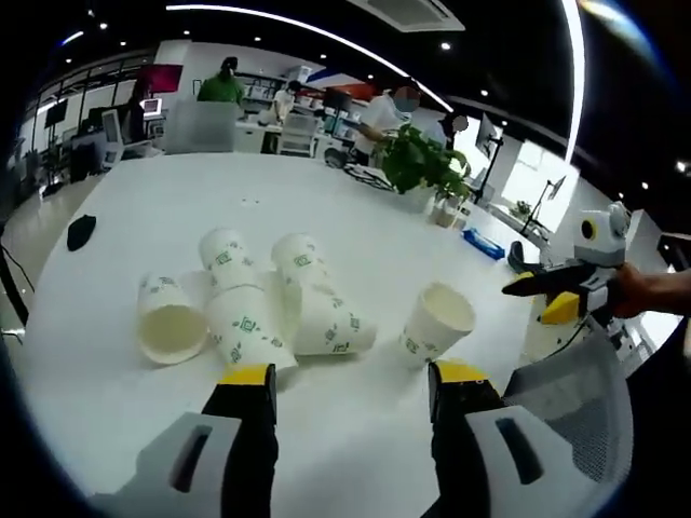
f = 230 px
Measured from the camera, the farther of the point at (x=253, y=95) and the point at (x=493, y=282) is the point at (x=253, y=95).
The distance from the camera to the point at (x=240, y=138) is 2.10 m.
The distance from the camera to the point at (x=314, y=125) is 2.63 m.
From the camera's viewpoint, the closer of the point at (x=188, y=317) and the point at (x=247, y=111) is the point at (x=188, y=317).
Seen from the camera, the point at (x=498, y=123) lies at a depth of 3.86 m.
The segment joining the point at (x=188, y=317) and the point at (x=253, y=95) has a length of 4.74 m.
